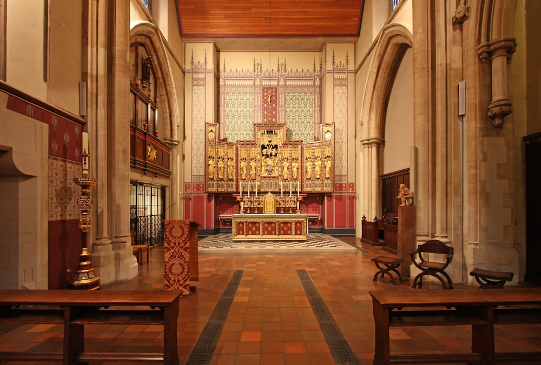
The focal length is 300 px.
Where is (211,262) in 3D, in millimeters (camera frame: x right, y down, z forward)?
(-1530, 2087, 7816)

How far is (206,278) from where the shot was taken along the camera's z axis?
6.19 metres

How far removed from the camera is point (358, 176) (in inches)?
526

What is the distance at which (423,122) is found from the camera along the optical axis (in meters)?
6.11

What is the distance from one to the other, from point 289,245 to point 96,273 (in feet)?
19.6

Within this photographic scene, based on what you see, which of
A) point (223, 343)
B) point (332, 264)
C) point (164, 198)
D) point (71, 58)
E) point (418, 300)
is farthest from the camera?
point (164, 198)

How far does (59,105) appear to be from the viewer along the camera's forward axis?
16.5 ft

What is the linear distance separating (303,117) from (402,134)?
204 inches

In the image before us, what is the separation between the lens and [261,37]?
13.8m

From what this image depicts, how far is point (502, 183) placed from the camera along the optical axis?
17.9 ft

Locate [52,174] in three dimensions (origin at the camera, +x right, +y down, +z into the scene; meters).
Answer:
(-3.50, -0.13, 4.82)

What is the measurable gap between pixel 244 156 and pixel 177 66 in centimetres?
487

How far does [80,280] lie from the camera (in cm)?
476

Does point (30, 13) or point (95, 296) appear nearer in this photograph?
point (95, 296)

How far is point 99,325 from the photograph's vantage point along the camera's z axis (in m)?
4.01

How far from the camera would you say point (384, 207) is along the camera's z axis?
12.3 meters

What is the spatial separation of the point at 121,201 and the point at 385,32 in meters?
9.99

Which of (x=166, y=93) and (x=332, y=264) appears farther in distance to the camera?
(x=166, y=93)

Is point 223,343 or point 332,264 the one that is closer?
point 223,343

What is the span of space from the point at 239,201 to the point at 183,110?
16.6 feet

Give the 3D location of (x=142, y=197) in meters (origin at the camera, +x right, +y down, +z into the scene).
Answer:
(-4.27, 0.50, 9.96)

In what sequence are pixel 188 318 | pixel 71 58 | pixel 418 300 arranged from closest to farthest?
pixel 418 300 → pixel 188 318 → pixel 71 58

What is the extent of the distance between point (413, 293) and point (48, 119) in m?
5.60
